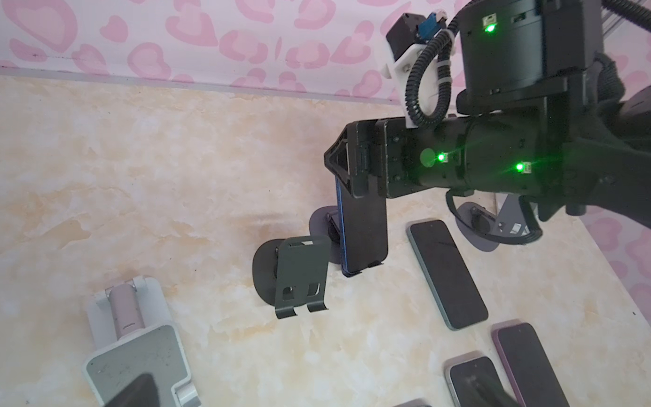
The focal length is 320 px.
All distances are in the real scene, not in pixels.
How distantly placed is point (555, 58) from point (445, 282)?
0.322 metres

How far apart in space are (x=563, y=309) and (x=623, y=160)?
1.488 feet

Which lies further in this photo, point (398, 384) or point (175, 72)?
point (175, 72)

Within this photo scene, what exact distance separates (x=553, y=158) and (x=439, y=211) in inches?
13.48

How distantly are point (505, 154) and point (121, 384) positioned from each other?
0.318 metres

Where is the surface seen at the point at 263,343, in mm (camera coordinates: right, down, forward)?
(-68, 142, 335)

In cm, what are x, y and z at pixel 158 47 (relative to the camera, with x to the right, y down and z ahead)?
(-24.6, -21.2, 45.5)

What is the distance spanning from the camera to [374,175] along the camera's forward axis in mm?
295

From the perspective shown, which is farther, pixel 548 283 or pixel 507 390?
pixel 548 283

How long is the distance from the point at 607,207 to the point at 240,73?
50.1 cm

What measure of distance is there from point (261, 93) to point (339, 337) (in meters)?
0.379

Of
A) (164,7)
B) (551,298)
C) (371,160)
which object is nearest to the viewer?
(371,160)

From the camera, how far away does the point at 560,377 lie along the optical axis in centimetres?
44.3

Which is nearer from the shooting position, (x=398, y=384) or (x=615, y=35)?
(x=398, y=384)

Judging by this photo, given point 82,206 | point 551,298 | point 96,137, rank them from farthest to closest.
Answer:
point 551,298
point 96,137
point 82,206

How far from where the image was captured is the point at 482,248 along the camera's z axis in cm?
51.5

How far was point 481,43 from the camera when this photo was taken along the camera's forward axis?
0.198 metres

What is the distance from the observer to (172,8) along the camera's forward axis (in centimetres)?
42.1

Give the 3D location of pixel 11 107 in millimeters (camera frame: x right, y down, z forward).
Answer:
(-387, -111, 371)

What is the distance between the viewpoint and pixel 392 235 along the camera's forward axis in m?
0.469

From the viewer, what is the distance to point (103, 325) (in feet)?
0.938

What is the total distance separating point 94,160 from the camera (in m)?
0.373

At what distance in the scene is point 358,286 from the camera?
408mm
